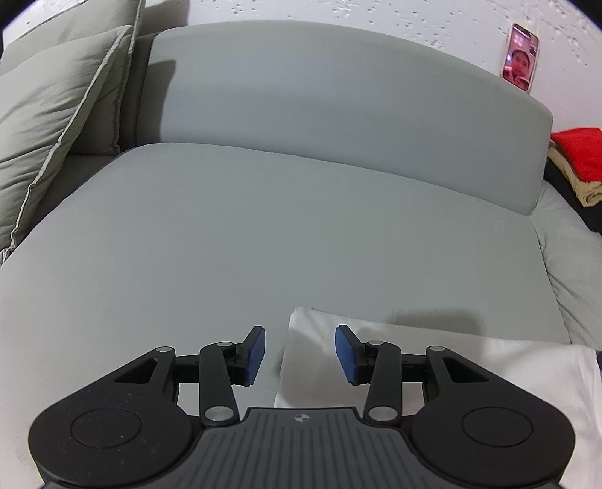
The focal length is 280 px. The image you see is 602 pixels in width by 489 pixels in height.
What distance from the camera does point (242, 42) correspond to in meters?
0.367

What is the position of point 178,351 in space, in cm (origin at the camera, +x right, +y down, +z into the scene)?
(-9.5, 6.7, 19.2)

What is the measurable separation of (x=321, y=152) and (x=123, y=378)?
427 millimetres

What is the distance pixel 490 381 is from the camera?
0.064 meters

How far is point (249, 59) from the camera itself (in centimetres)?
37.9

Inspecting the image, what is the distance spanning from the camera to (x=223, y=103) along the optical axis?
414mm

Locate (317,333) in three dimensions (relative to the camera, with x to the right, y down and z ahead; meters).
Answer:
(0.010, 0.053, 0.206)

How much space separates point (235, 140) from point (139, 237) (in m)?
0.257

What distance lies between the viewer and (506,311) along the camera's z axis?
249 mm

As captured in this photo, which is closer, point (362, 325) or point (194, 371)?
point (194, 371)

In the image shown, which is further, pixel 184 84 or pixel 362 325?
pixel 184 84

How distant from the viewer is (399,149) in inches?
16.05

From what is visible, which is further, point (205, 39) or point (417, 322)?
point (205, 39)

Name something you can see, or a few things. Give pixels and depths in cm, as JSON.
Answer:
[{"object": "grey sofa seat", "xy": [263, 233], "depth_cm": 28.9}, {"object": "white garment", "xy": [502, 359], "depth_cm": 19.7}]

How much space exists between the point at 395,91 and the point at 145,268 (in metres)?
0.428

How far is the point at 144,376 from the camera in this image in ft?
0.252

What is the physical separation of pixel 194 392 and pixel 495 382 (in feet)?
0.569

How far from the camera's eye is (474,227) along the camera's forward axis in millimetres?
343
